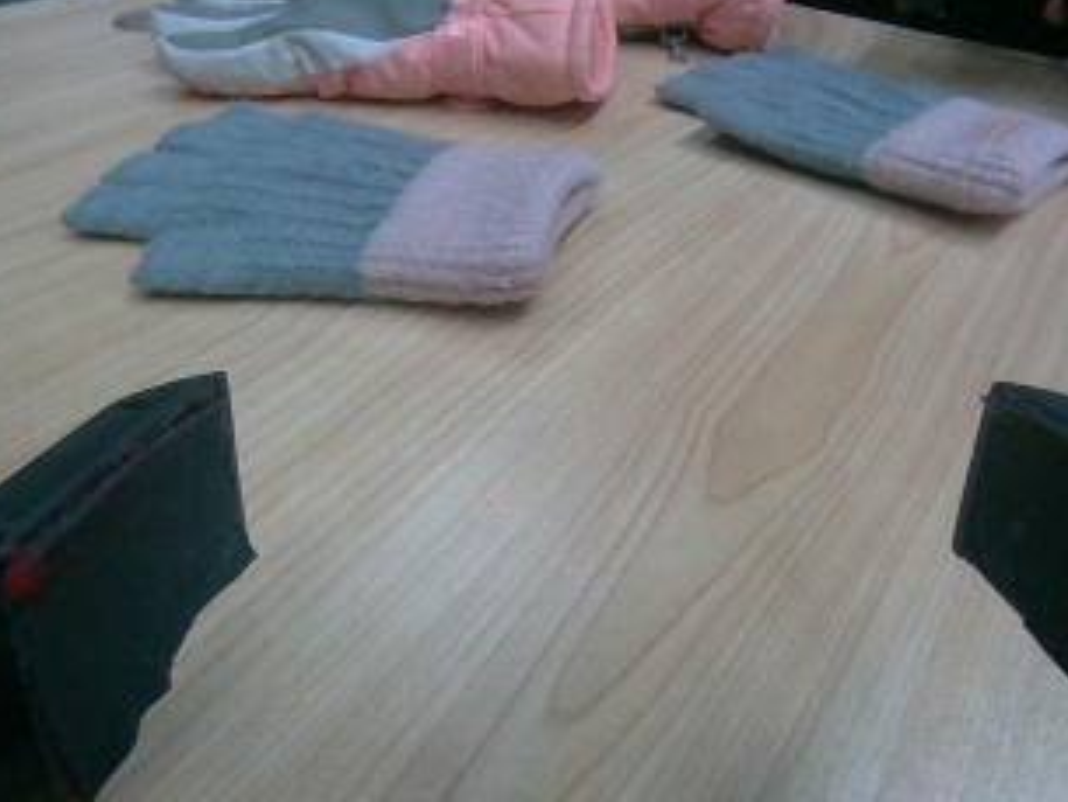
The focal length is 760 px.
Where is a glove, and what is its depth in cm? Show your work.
Location: (309, 204)
Opposite edges: (86, 195), (583, 213)
Span in the image = sqrt((583 - 86)**2 + (213 - 195)**2) = 497 px
Real span ~ 15.8 cm
Depth = focal length * real span / span in the image = 760 * 15.8 / 497 = 24.2 cm
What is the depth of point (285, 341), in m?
0.200
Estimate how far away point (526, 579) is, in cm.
14.7
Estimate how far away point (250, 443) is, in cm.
17.2
